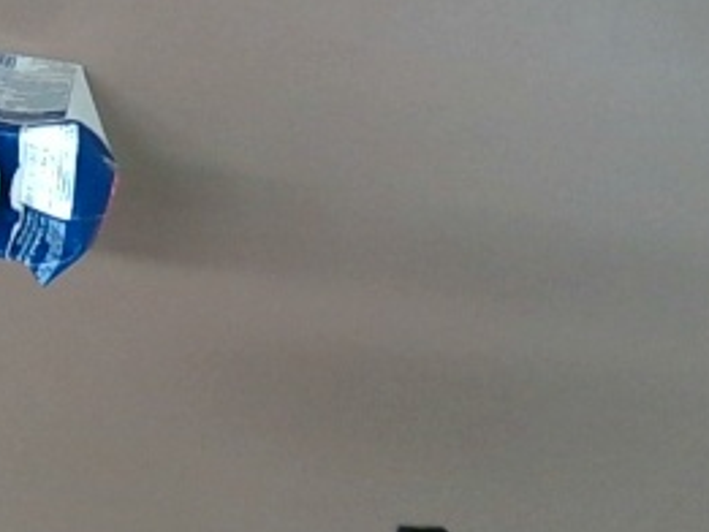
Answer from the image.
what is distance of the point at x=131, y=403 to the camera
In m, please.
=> 0.614 meters
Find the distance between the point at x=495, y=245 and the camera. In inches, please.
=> 25.4 inches
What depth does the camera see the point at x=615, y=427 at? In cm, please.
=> 70.1 centimeters
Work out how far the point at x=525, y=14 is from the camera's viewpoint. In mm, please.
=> 609 millimeters
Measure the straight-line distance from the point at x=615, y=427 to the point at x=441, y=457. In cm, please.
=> 11.2 centimeters
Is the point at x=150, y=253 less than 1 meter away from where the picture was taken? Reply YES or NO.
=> YES
